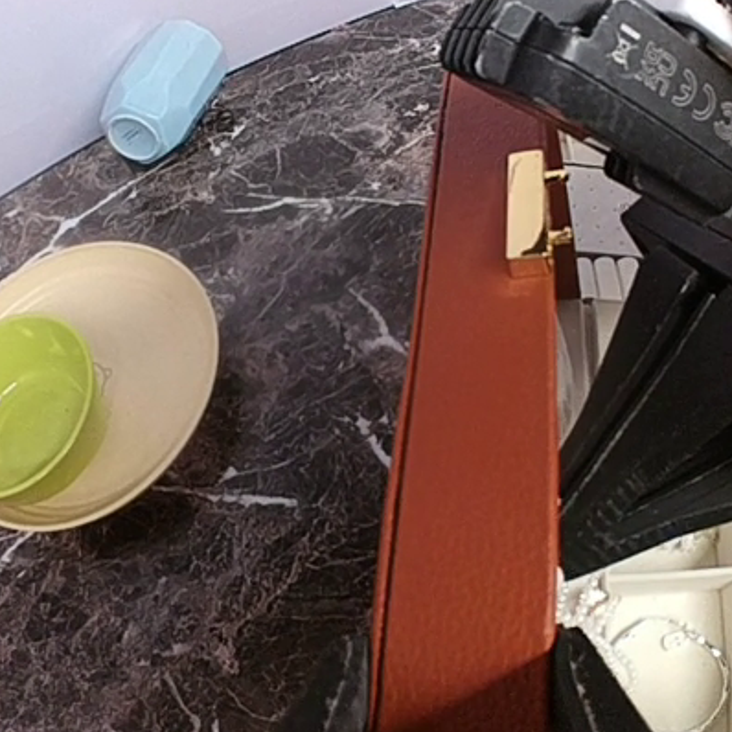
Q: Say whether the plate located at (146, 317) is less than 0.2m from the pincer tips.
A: No
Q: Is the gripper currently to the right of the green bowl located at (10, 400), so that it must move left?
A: Yes
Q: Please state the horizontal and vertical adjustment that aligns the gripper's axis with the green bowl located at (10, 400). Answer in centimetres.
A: 26.2cm left; 8.2cm down
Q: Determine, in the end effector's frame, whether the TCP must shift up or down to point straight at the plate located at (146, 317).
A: Down
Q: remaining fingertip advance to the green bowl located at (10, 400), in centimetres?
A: Roughly 20.5cm
